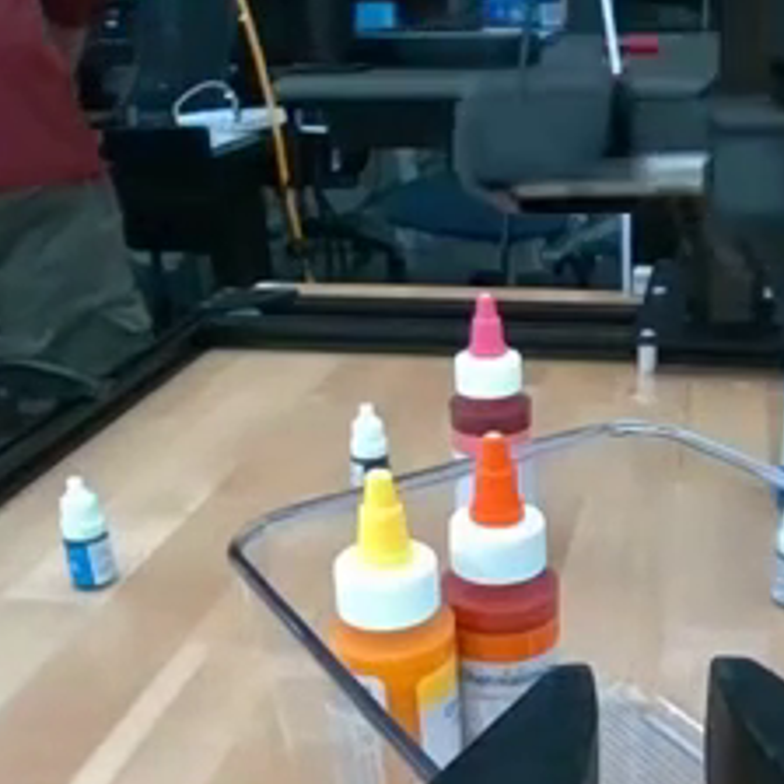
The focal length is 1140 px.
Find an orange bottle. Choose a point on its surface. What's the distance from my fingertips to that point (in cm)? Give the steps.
Where the fingertips would meet: pixel (660, 717), depth ≈ 11.0 cm
Orange bottle: pixel (393, 624), depth ≈ 30.1 cm
Ahead = object depth - fingertip depth = 30.1 - 11.0 = 19.1 cm
Right of the fingertips ≈ -5.3 cm
Down from the fingertips ≈ 0.9 cm
Total distance = √(ahead² + right² + down²) = √(19.1² + (-5.3)² + 0.9²) = 19.8 cm
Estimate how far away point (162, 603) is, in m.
0.475
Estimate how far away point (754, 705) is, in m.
0.093
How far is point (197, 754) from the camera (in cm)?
38.4
